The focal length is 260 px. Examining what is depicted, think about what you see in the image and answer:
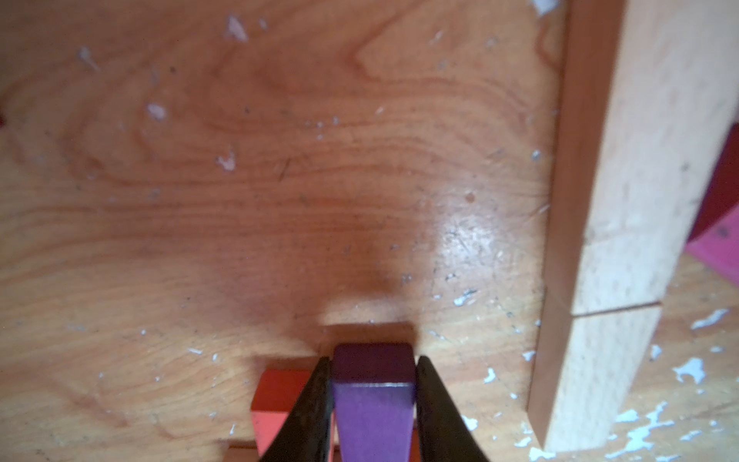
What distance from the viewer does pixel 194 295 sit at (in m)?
0.087

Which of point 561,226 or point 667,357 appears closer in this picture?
point 561,226

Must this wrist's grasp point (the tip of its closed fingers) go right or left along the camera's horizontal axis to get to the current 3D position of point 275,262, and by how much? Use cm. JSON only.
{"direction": "left", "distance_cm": 3.1}

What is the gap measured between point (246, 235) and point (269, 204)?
0.042ft

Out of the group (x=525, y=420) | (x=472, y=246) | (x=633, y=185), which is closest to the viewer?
(x=633, y=185)

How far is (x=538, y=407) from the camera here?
0.353ft

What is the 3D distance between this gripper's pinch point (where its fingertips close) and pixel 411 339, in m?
0.017

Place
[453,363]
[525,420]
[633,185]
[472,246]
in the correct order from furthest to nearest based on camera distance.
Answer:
[525,420]
[453,363]
[472,246]
[633,185]

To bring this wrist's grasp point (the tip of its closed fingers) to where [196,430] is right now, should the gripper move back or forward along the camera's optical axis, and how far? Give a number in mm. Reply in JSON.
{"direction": "forward", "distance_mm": 28}

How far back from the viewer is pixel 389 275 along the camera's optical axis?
0.085 m

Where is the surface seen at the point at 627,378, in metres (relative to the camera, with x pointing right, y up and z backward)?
(0.088, -0.051, -0.089)

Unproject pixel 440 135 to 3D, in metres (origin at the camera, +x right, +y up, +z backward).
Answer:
(0.017, 0.021, -0.065)

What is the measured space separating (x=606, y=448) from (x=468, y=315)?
0.132m

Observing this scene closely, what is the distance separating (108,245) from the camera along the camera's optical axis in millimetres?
78

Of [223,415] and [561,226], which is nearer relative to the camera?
[561,226]

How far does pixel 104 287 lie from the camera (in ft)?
0.277

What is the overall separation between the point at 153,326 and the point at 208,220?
51mm

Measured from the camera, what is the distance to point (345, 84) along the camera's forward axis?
0.060 m

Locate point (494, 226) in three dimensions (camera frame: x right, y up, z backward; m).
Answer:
(0.036, -0.001, -0.077)

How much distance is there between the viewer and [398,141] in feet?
0.216

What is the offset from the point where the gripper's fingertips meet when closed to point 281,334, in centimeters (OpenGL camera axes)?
(-3.4, 1.2, 0.0)

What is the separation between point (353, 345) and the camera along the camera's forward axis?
96 millimetres

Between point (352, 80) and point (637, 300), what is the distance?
9.7 centimetres

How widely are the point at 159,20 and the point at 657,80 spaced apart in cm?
10.0

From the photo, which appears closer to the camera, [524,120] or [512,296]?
[524,120]

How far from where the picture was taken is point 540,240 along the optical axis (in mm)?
80

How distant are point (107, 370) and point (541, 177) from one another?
169mm
